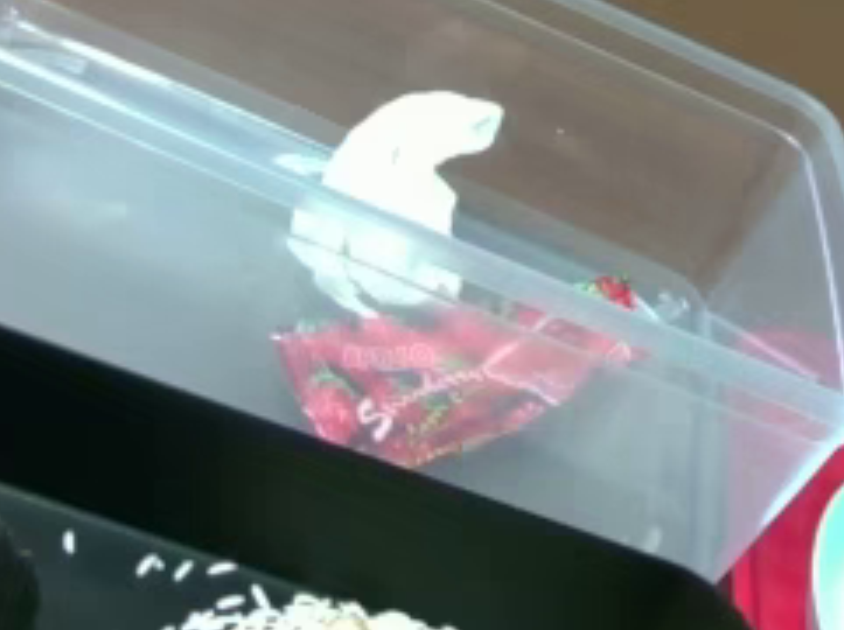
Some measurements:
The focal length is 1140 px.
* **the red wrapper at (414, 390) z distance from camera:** 27.7 cm
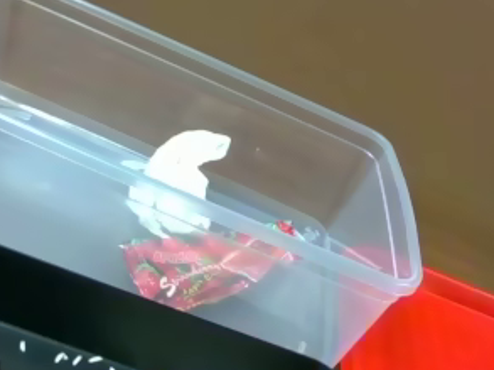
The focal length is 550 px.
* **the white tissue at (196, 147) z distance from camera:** 38.0 cm
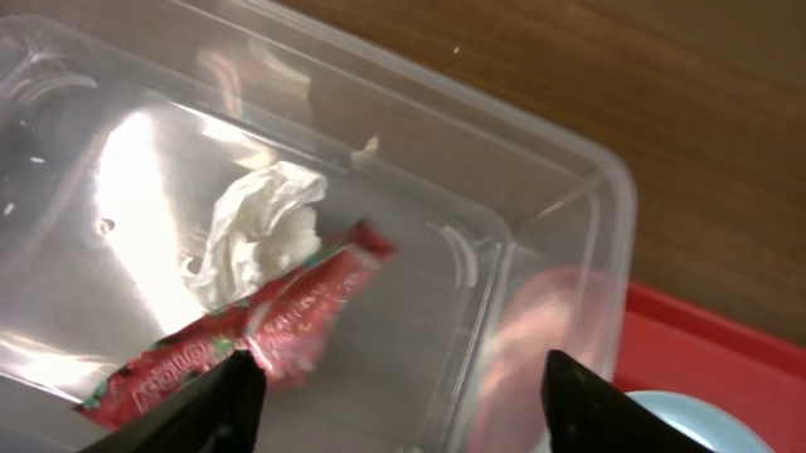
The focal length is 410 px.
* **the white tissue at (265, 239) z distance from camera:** 19.2 cm
